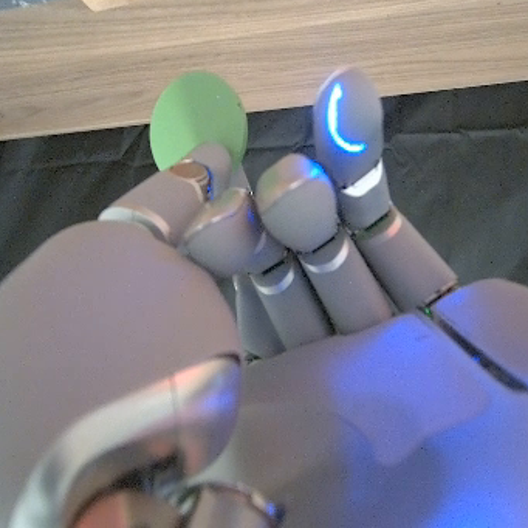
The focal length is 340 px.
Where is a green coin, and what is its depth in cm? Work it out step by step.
Position in the image: (197, 121)
Opposite edges: (150, 120), (246, 120)
Size in the image = 246 - 150 = 96 px
Actual size ~ 3.8 cm
Distance from the camera = focal length * actual size / size in the image = 340 * 3.8 / 96 = 13.5 cm
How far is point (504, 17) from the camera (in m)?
0.366
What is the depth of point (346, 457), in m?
0.058
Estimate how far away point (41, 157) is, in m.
0.617
